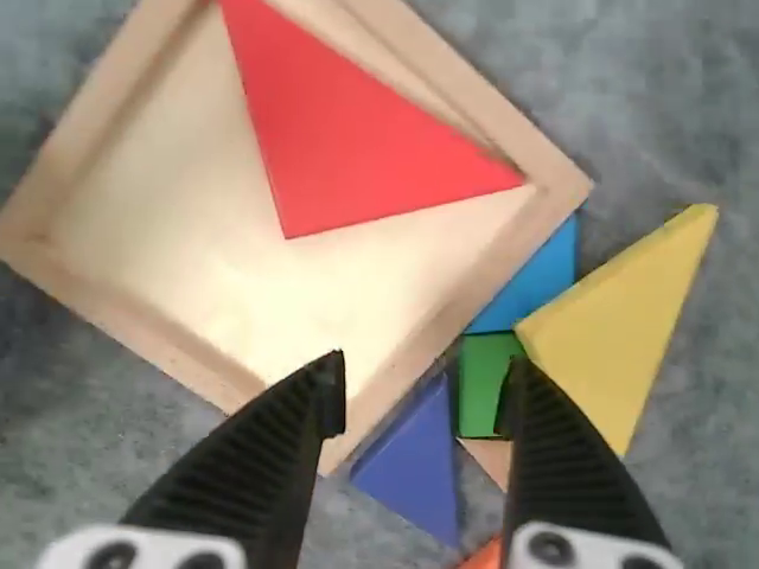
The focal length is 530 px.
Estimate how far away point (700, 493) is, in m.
0.189
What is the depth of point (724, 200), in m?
0.161
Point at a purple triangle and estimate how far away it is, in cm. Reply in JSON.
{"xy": [415, 464], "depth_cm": 17.0}
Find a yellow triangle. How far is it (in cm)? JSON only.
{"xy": [617, 321], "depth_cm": 15.4}
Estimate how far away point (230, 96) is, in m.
0.144
